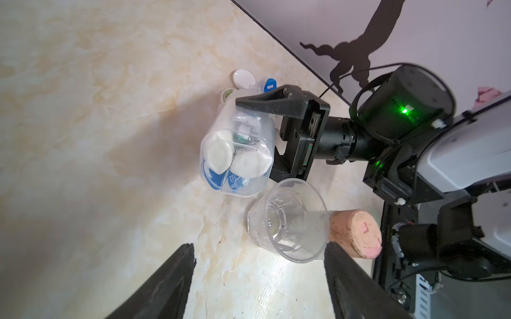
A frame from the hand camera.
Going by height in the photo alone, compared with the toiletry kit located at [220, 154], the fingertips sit lower.
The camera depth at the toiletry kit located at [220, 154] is 15.5 centimetres.
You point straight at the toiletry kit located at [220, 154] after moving 3.3 centimetres to the left and 1.7 centimetres up.
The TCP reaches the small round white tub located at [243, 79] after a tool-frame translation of 2.9 centimetres to the left, 4.9 centimetres up and 33.1 centimetres forward.
